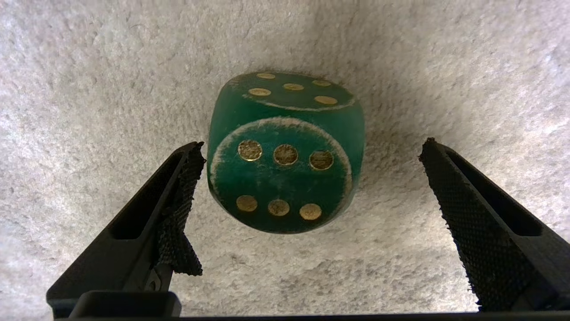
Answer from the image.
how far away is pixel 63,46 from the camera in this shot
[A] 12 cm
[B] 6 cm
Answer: A
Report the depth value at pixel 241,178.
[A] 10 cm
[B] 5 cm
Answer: A
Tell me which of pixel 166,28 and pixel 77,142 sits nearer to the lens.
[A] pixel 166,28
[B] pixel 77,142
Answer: A
